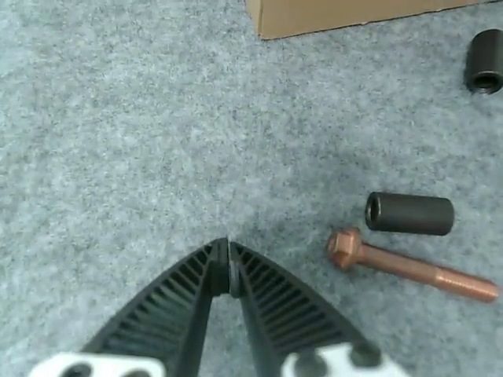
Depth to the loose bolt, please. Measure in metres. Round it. ~0.15 metres.
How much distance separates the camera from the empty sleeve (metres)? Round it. ~0.16 metres.
